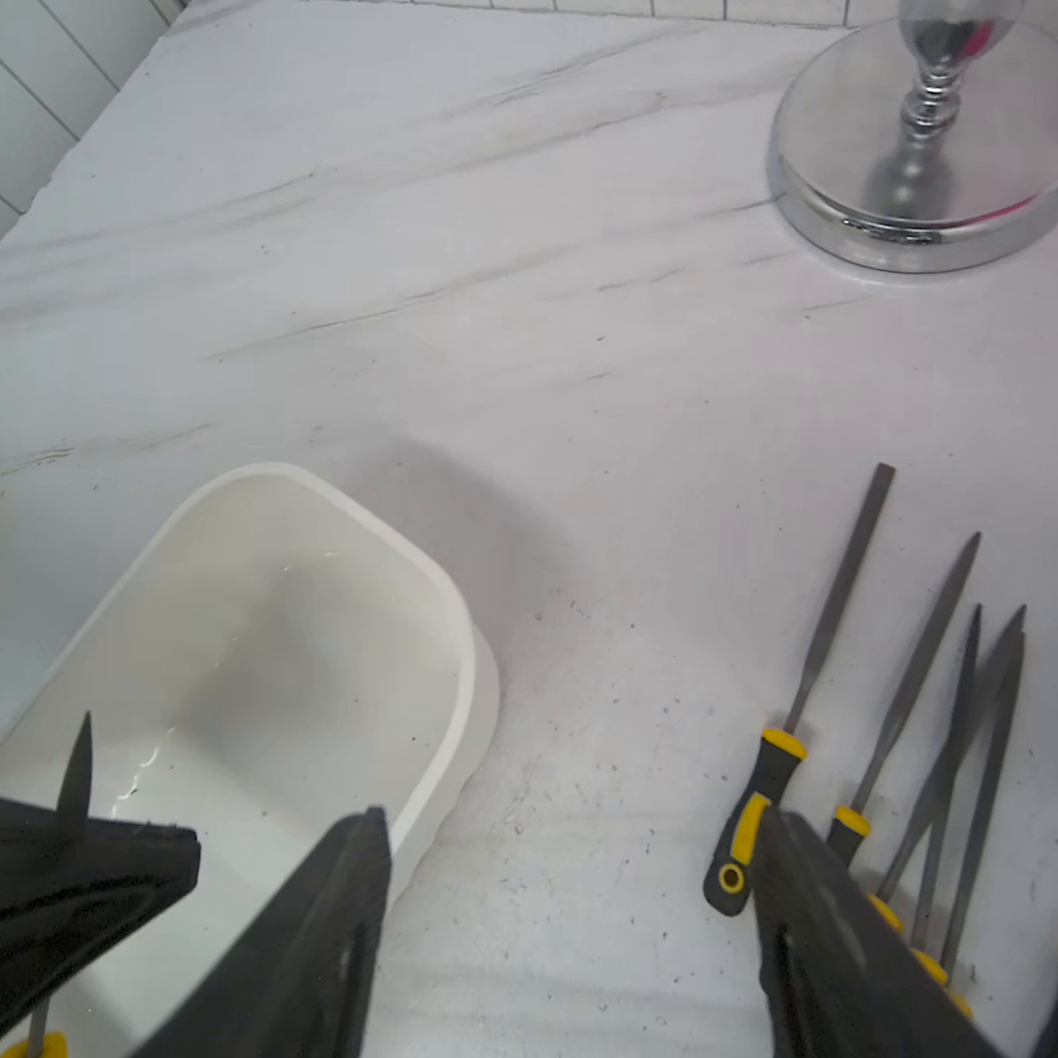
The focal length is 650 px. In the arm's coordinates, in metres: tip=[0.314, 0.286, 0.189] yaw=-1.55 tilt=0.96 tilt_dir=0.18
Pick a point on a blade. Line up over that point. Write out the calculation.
Blade: pixel (964, 560)
Spot straight below the gripper: (677, 846)
Offset right in the picture ≈ 0.124 m
Offset up in the picture ≈ 0.098 m
Picture right, in the arm's axes = (cos(yaw), sin(yaw)) = (cos(-1.55), sin(-1.55)) = (0.021, -1.000)
Picture up, in the arm's axes = (-sin(yaw), cos(yaw)) = (1.000, 0.021)
Move = offset right × picture right + offset up × picture up = 0.124 × (0.021, -1.000) + 0.098 × (1.000, 0.021) = (0.101, -0.122) m
New position = tip + move = (0.314, 0.286) + (0.101, -0.122) = (0.415, 0.164) m
Length of the move = √(0.101² + (-0.122)²) = 0.158 m
Lined up before the move (within 0.02 m)? 0.158 ≥ 0.02, so no
